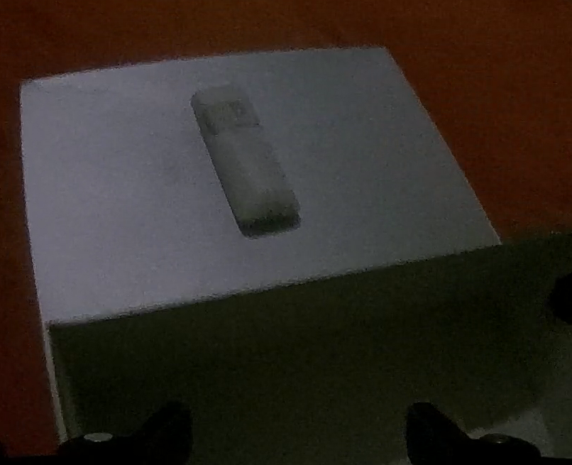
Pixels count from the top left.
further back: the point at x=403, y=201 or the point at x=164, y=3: the point at x=164, y=3
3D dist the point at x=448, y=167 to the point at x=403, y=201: 64 mm
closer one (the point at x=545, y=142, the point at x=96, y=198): the point at x=96, y=198
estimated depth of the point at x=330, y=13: 567 mm
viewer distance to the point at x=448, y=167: 439 mm
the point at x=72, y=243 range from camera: 333 mm
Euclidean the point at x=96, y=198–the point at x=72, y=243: 39 mm
